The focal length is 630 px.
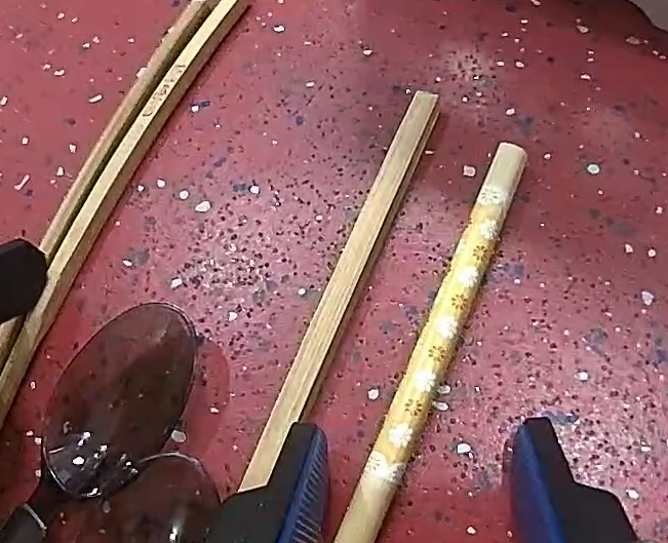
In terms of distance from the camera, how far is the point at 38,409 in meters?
0.149

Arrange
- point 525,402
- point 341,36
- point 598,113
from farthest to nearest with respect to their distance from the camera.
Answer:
1. point 341,36
2. point 598,113
3. point 525,402

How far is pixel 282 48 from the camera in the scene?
0.585 ft

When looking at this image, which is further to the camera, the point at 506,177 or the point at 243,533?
the point at 506,177

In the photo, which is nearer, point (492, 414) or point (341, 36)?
point (492, 414)

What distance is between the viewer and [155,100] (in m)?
0.174

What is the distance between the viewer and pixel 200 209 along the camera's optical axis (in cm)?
16.1

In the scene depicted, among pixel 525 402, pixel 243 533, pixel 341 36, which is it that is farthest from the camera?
pixel 341 36

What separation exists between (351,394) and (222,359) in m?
0.032

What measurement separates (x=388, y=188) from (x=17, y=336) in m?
0.105

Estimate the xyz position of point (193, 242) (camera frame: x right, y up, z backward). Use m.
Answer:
(-0.036, 0.007, -0.157)

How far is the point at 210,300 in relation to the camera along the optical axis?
150mm

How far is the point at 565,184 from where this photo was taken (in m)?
0.143

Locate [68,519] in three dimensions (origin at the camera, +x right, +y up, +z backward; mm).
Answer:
(-65, -58, -134)

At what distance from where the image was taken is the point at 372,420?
13.0cm

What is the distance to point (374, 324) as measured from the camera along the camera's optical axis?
0.139 m

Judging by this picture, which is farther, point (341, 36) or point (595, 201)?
point (341, 36)

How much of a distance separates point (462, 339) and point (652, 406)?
44 millimetres

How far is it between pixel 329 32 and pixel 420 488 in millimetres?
128

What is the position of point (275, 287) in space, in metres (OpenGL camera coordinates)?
(-0.014, -0.004, -0.147)

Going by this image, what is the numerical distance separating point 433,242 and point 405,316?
0.74 inches

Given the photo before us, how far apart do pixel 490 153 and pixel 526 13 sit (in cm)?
5.2

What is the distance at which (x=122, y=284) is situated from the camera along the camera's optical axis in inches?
6.18
